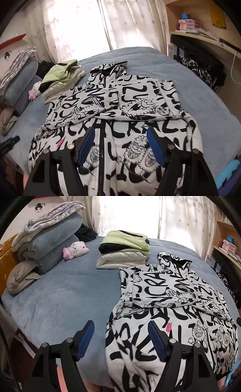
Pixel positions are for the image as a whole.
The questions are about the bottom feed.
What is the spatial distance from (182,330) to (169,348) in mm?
223

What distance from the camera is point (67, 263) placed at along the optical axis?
0.61 metres

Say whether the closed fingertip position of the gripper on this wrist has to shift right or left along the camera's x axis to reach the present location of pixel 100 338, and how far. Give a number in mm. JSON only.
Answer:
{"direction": "left", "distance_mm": 55}

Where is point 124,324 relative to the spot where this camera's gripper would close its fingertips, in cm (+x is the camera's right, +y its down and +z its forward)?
(1.3, 4.0, 12.5)

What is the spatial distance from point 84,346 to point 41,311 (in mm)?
361

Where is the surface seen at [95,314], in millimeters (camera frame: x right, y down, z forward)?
(-80, 52, 292)

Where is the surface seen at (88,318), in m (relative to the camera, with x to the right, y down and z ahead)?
(-0.100, 0.063, 0.280)

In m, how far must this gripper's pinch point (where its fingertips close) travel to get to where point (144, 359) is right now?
0.12

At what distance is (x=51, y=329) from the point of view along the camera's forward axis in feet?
0.77

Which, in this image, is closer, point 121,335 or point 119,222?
point 121,335

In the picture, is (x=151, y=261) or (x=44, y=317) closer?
(x=44, y=317)

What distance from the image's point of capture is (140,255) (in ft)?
1.39

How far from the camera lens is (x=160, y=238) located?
3.550 feet

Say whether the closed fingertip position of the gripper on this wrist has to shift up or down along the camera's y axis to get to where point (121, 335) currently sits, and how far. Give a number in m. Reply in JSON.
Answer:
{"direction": "down", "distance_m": 0.062}

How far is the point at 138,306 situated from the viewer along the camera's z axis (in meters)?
0.30

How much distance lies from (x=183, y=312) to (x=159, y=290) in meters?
0.14

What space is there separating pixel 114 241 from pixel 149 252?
0.19 meters

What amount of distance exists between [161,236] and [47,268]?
1472 mm

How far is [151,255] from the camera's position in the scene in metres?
0.62

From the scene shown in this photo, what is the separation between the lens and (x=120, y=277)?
39.8 centimetres

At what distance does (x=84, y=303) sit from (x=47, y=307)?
17.7 cm

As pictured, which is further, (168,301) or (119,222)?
(119,222)

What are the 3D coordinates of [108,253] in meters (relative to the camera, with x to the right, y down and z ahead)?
(-0.060, -0.238, 0.448)

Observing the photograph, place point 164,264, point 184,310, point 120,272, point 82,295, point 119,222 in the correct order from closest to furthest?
point 184,310, point 82,295, point 120,272, point 164,264, point 119,222

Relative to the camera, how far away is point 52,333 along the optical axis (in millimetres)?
226

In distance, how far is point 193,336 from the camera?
19.6 cm

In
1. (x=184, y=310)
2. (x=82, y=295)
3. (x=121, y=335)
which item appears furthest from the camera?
(x=82, y=295)
